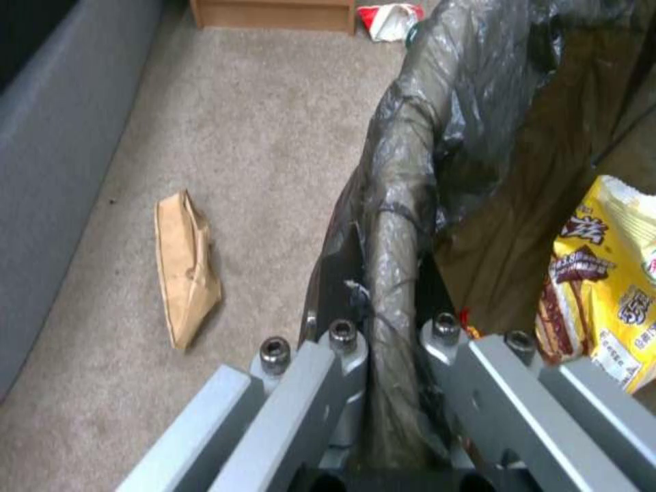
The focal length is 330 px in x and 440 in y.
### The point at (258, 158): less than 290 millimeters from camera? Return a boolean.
False

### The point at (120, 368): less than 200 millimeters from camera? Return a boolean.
False

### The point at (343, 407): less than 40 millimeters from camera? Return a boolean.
False

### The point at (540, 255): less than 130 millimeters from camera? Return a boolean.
False

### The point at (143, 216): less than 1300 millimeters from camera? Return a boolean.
True

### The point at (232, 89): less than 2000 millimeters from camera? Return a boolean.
True

